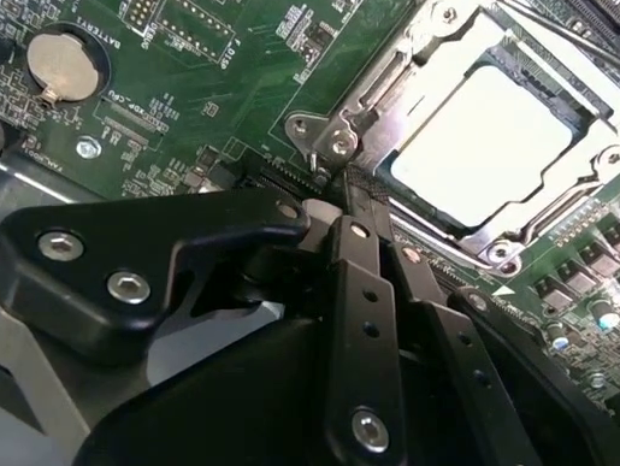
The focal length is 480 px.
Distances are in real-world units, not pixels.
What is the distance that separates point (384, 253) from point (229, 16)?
0.08m

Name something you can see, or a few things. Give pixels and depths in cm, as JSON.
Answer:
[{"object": "cpu", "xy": [484, 141], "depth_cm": 14.0}]

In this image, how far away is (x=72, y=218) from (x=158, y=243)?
14 millimetres

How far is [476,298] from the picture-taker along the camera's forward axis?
125mm

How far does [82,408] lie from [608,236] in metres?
0.17

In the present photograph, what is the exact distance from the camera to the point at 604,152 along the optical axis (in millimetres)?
142

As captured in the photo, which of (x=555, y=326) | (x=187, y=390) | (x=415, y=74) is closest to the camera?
(x=187, y=390)

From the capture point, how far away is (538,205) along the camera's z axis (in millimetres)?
156

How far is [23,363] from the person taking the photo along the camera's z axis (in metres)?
0.07

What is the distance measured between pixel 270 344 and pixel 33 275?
0.04 metres

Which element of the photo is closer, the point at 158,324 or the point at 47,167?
the point at 158,324

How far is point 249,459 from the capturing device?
0.06 metres

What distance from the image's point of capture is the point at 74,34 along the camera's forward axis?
0.433 ft

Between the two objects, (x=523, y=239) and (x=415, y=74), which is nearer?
(x=415, y=74)

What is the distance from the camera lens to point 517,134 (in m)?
0.14

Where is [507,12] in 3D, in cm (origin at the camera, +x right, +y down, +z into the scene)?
(5.2, -5.9, 12.3)

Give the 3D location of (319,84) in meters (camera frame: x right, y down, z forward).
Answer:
(0.003, -0.044, 0.141)

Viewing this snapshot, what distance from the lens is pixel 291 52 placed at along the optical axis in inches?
5.34
